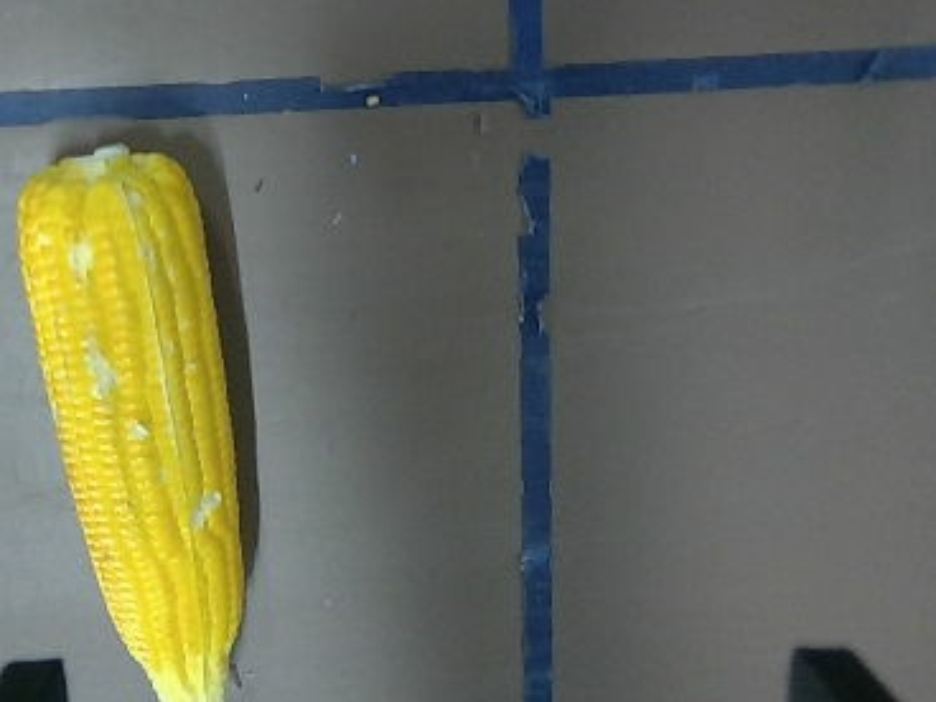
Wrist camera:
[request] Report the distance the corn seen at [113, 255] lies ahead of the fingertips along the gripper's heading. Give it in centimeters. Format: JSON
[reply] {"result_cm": 15.6}
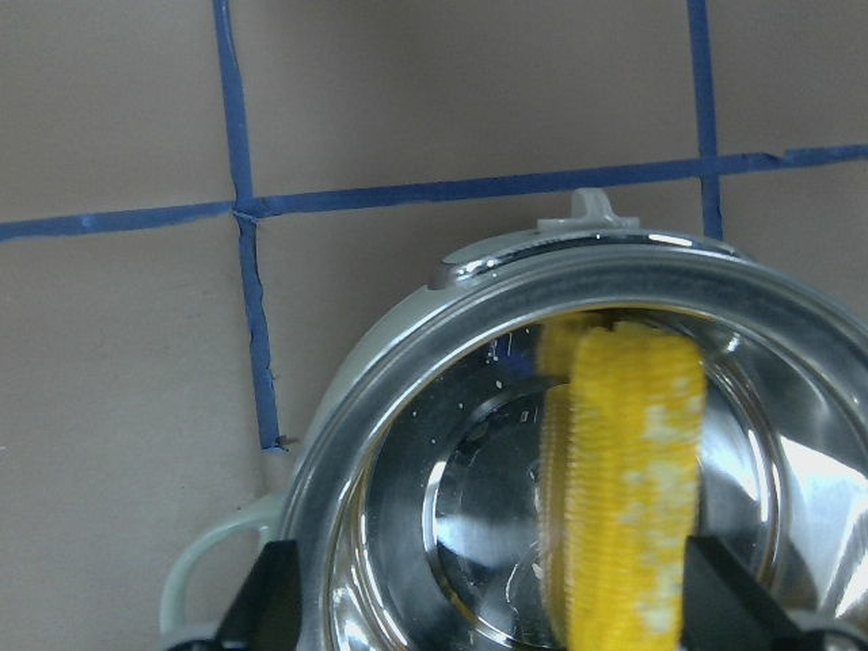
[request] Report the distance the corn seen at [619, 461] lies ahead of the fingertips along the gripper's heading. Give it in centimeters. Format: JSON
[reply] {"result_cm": 6.8}
